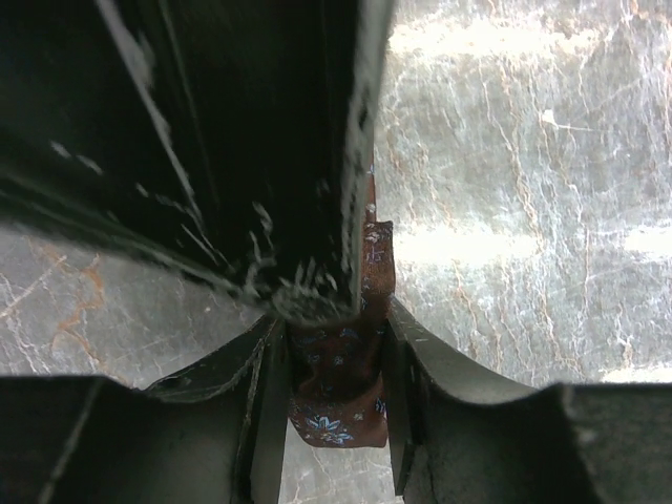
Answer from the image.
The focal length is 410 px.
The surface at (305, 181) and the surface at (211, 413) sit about 3.4 cm from each other.
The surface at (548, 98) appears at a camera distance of 14.7 cm.
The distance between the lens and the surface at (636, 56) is 14.5 cm.
